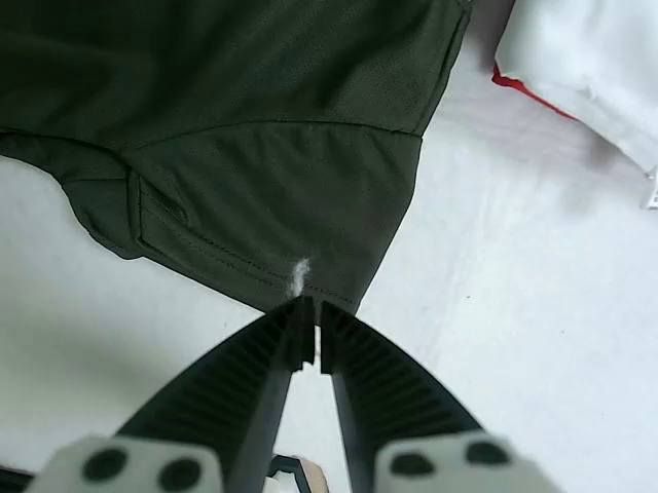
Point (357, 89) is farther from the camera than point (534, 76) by 36 mm.
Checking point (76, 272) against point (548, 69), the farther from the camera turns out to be point (76, 272).
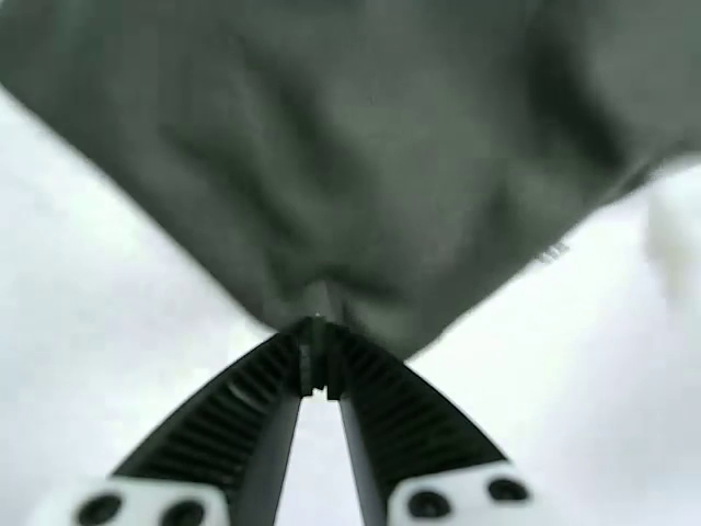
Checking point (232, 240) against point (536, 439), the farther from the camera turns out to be point (536, 439).
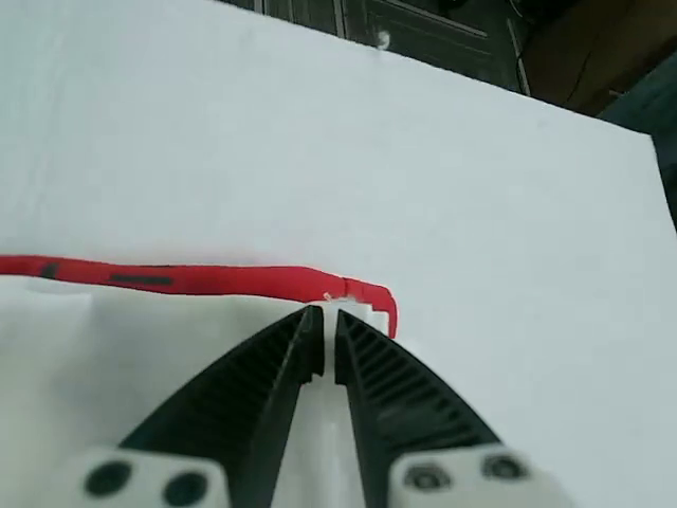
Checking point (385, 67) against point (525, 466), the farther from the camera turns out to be point (385, 67).
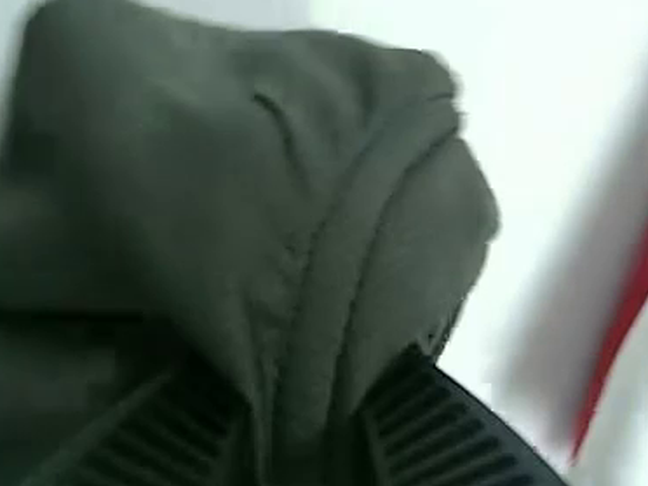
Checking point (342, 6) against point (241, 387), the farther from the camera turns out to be point (342, 6).
